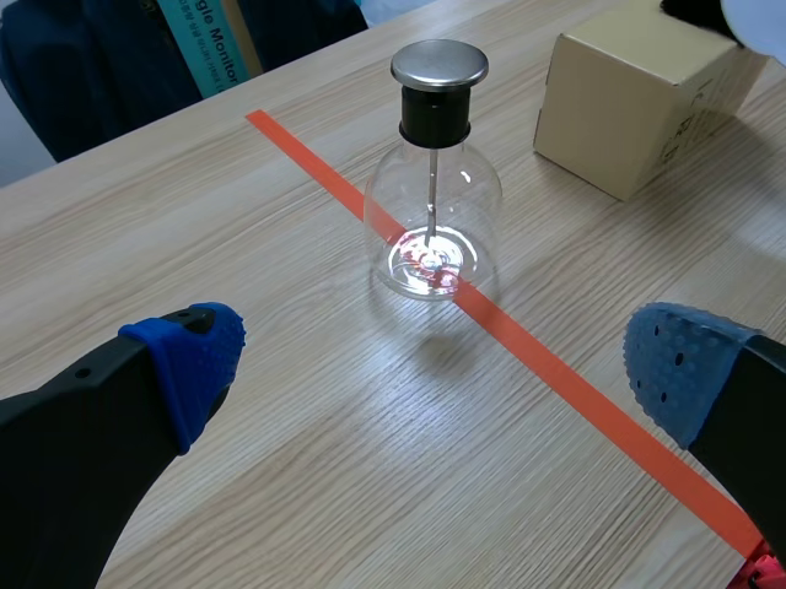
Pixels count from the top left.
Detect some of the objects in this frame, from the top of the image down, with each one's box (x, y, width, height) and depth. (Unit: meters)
- brown cardboard box: [534, 0, 232, 200]; 0.327 m
- teal box: [158, 0, 91, 98]; 0.541 m
- clear glass bottle: [365, 39, 137, 262]; 0.286 m
- orange tape strip: [247, 110, 516, 447]; 0.256 m

